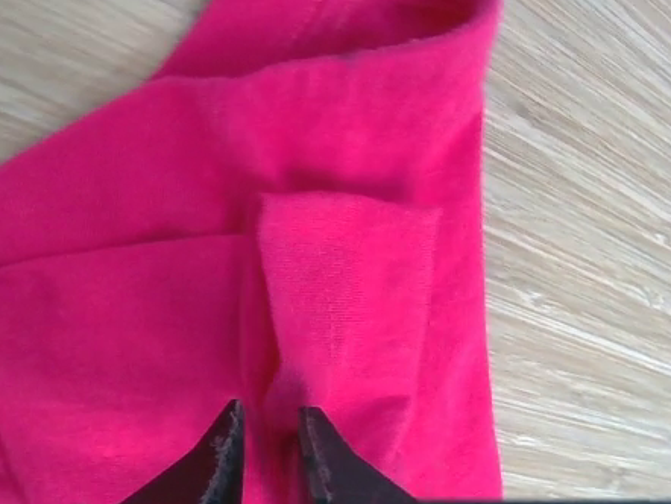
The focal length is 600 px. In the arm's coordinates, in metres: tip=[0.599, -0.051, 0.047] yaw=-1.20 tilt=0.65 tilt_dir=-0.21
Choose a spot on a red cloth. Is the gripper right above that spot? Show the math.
Red cloth: at (252, 231)
Where the gripper would land: (265, 406)
Offset right in the image: about 0.000 m
Offset up in the image: about 0.044 m
Image right, in the arm's axes = (cos(yaw), sin(yaw)) = (cos(-1.20), sin(-1.20)) = (0.362, -0.932)
Image up, in the arm's axes = (-sin(yaw), cos(yaw)) = (0.932, 0.362)
Move = offset right * image right + offset up * image up = 0.000 * (0.362, -0.932) + 0.044 * (0.932, 0.362) = (0.041, 0.016) m
Goal = tip + move = (0.599, -0.051) + (0.041, 0.016) = (0.640, -0.035) m
Distance to move = sqrt(0.041^2 + 0.016^2) = 0.044 m
Lined up (within 0.02 m)? 0.044 >= 0.02, so no
